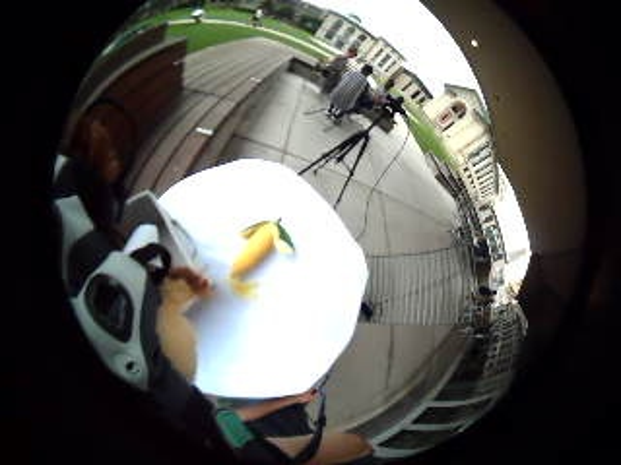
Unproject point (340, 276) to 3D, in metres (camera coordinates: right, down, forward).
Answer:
(0.097, 0.202, 0.542)

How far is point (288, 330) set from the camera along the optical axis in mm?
392

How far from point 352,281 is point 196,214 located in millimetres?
602

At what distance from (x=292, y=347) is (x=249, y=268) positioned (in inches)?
11.41

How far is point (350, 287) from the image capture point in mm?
541

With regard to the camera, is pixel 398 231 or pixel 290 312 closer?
pixel 290 312

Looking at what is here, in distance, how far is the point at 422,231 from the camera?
2.54 m

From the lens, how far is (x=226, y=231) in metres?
0.41

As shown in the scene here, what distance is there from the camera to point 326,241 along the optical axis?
22.40 inches

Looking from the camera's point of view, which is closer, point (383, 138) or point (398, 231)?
point (398, 231)

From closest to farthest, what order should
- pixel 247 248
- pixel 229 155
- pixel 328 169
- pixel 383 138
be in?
pixel 247 248 < pixel 229 155 < pixel 328 169 < pixel 383 138

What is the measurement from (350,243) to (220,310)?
0.54 meters

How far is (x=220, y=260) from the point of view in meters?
0.38

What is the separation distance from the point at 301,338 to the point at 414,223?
9.561ft

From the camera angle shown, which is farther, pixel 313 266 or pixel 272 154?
pixel 272 154

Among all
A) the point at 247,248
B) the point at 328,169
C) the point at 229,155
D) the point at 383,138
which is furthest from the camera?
the point at 383,138

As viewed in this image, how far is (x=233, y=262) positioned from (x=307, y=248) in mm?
253

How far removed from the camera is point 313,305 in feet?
1.50

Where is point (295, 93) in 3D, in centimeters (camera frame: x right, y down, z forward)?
(-39.8, -268.7, 235.4)

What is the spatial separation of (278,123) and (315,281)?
213.8cm

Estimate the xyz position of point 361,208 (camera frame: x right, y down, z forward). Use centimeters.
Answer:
(65.4, -22.0, 199.7)

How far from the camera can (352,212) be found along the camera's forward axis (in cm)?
188.9

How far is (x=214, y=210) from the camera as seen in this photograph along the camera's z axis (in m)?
0.40
